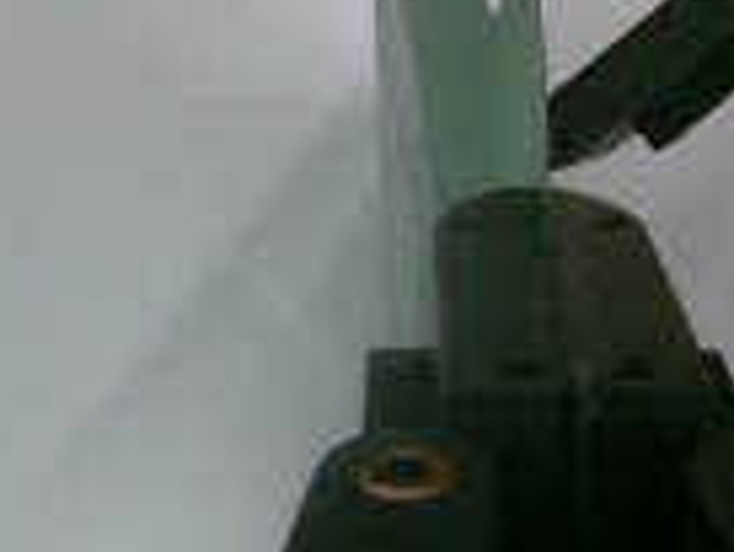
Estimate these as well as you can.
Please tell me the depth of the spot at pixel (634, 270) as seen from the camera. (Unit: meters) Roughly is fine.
Approximately 0.10m.
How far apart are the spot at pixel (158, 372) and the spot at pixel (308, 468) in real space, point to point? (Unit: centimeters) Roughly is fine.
About 5cm apart.
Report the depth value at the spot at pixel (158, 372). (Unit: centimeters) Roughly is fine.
The spot at pixel (158, 372) sits about 30cm away.
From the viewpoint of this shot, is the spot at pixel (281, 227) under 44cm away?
Yes
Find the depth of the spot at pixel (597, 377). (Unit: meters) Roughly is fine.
0.08m.
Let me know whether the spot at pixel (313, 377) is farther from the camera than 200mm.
Yes
